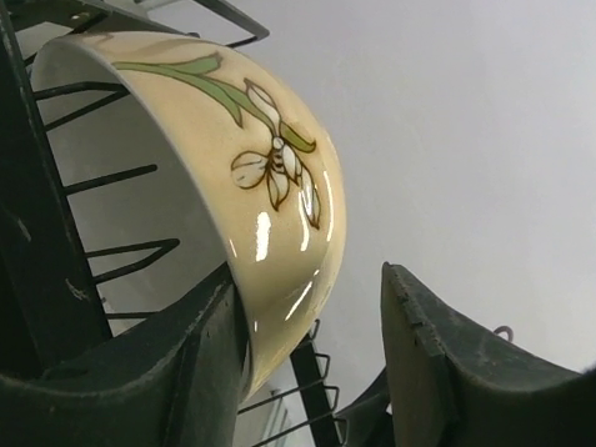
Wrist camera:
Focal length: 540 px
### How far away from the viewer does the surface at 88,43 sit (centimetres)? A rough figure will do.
14 cm

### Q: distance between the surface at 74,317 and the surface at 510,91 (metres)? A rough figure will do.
0.83 m

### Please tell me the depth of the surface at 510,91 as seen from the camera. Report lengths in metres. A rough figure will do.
0.83 m

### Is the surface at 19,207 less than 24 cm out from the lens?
yes

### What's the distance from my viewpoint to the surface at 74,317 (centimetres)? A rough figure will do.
13 cm

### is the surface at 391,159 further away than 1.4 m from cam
no

